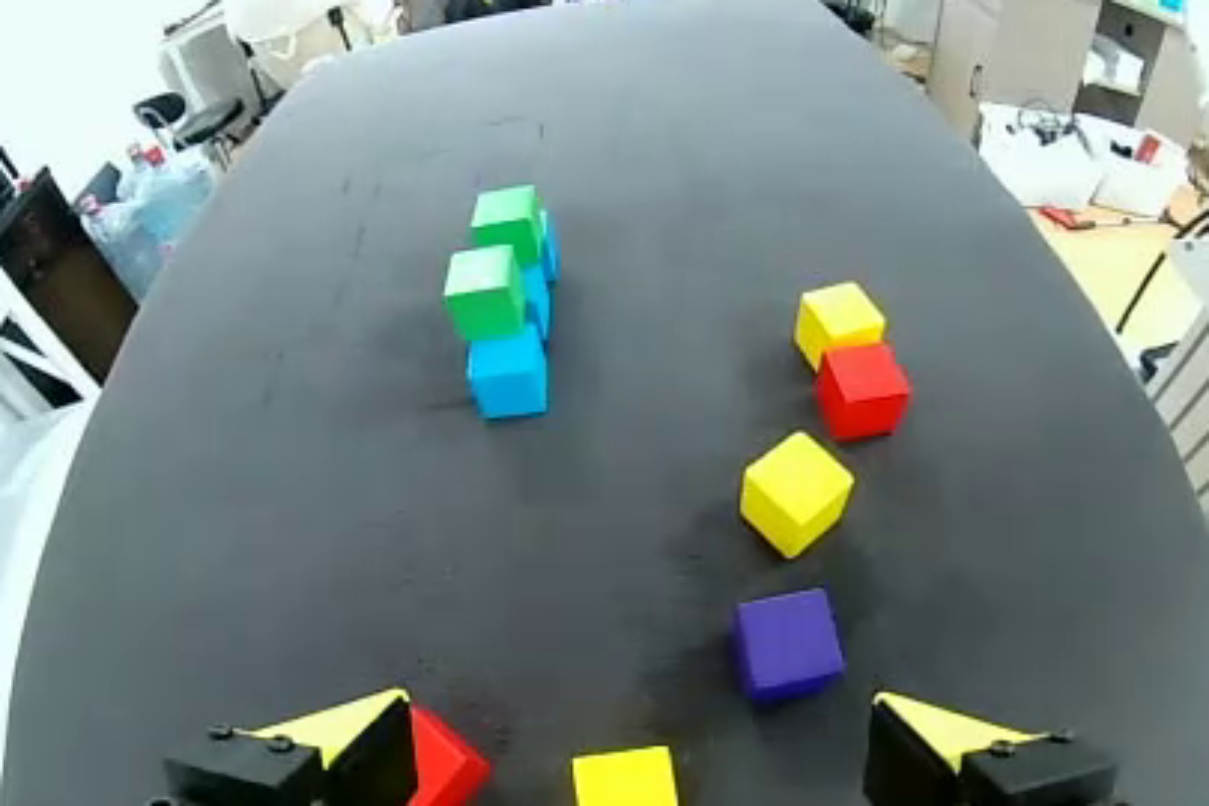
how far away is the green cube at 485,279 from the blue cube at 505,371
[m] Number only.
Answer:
0.041
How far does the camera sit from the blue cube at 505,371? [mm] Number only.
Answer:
264
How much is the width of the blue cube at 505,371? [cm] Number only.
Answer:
3.3
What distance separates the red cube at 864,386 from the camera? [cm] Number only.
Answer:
24.7
